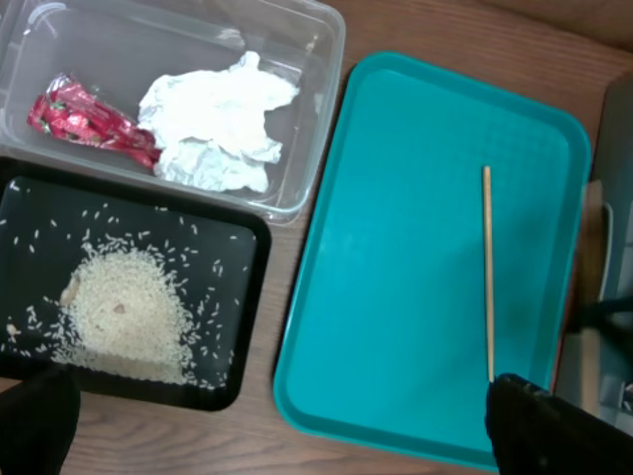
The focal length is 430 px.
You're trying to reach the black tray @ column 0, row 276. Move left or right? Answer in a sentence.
It's left for the black tray @ column 0, row 276.
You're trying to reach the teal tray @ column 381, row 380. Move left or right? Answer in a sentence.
It's right for the teal tray @ column 381, row 380.
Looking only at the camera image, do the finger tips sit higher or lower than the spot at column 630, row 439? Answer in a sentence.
The finger tips are higher in the camera image.
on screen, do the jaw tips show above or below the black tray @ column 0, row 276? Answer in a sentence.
In the image, the jaw tips are below the black tray @ column 0, row 276.
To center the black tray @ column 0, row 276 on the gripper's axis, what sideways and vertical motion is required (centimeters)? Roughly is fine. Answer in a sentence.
Shift 27 cm to the left and 14 cm down.
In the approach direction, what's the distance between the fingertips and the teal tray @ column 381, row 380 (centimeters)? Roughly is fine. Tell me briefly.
27 cm ahead.
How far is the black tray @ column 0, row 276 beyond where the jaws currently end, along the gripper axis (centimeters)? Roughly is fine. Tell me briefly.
The black tray @ column 0, row 276: 27 cm.
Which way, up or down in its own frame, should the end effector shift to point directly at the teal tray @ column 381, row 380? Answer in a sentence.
To aim directly at the teal tray @ column 381, row 380, the end effector must shift, in its own frame, down.
